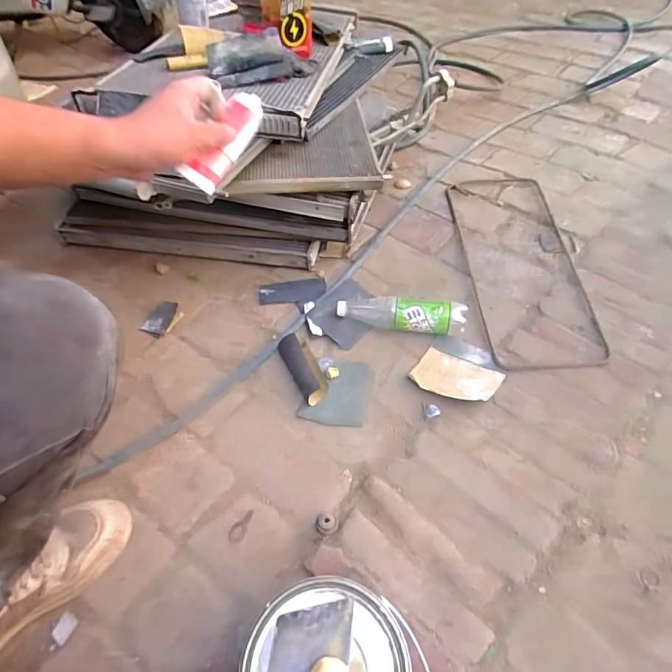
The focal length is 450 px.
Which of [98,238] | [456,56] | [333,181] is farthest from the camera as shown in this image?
[456,56]

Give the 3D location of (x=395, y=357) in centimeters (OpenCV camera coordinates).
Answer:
(10.8, 3.8, 81.7)

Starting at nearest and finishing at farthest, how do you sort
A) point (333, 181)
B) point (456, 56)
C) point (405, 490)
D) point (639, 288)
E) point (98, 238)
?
point (405, 490) → point (333, 181) → point (639, 288) → point (98, 238) → point (456, 56)

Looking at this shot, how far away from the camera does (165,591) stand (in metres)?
0.599

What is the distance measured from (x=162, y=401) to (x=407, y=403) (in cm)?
42.6

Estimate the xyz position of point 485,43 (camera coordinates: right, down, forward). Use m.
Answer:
(0.562, -1.103, 1.690)

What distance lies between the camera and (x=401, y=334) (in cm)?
84.7

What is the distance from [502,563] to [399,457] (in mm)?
194

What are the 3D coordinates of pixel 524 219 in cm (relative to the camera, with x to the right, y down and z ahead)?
(42.8, -26.5, 102.0)

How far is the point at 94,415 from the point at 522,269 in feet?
2.714

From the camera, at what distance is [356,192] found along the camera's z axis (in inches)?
31.57

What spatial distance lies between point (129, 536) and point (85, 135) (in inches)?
20.80

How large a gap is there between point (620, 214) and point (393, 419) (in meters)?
0.751

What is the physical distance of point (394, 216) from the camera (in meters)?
1.069

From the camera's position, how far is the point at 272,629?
0.435 m

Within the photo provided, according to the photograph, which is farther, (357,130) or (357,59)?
(357,59)

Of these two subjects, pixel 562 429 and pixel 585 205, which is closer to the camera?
pixel 562 429

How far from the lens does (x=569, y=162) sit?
1147 mm

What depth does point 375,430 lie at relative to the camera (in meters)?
0.728

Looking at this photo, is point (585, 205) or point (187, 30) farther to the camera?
point (585, 205)

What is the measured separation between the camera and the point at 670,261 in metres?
0.922

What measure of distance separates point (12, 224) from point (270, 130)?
0.854m

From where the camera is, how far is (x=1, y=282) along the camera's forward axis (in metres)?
0.387
